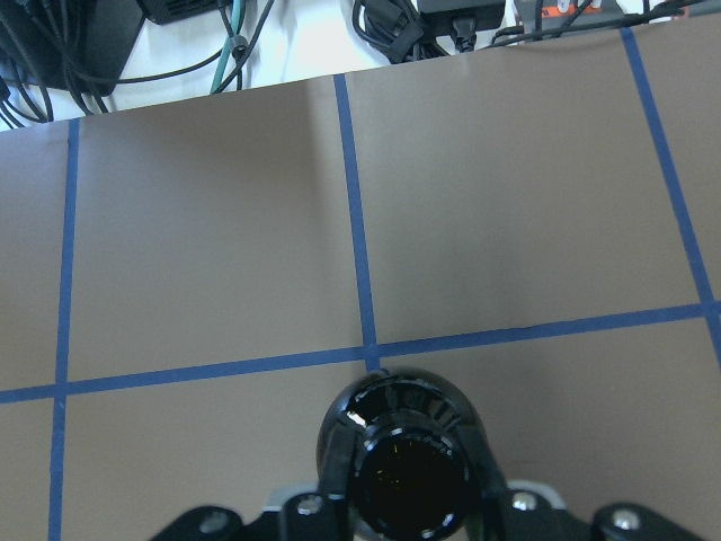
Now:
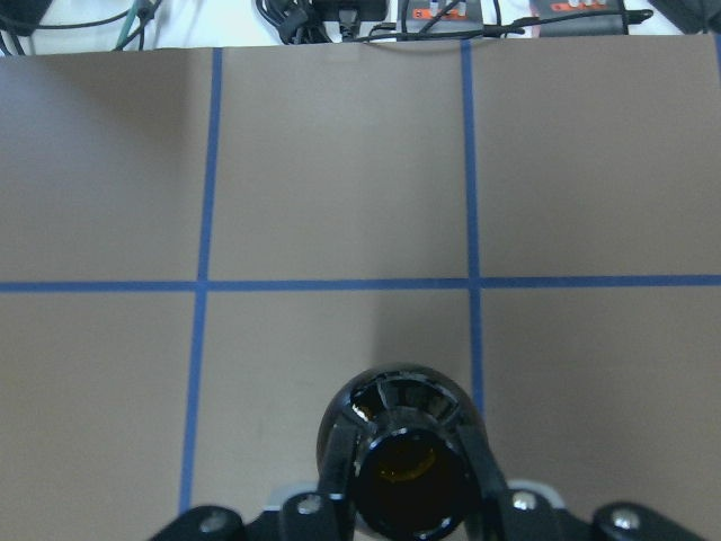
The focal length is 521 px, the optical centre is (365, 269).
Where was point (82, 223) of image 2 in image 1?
[211, 293]
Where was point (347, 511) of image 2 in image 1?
on the gripper
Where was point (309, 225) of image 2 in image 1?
[488, 262]
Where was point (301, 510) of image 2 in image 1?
on the gripper
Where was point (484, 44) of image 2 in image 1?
[648, 30]
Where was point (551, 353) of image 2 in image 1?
out of view
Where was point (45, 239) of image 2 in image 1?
[169, 317]
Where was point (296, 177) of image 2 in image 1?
[460, 207]
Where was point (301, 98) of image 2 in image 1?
[446, 117]
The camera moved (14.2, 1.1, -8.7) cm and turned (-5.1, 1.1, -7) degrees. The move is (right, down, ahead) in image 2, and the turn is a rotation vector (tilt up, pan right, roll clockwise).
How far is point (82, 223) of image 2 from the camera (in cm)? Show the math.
Match in image 1: (211, 293)
Lens distortion: small
With the camera's turn undone = (211, 293) rotated by (5.1, -1.1, 7) degrees = (201, 227)
Disparity in x = 201 − 82 = 119 px
Pixels from centre = 201 − 365 = -164 px
Depth = (focal length × move right − pixels from centre × move ahead) ÷ disparity = (521 × 14.2 − (-164) × (-8.7)) ÷ 119 = (7398.2 − 1426.8) ÷ 119 = 5971.4 ÷ 119 = 50.2 cm
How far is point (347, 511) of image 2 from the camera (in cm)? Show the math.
Match in image 1: it moves with the camera, so can't triangulate
Depth by eye ≈ 12.7 cm
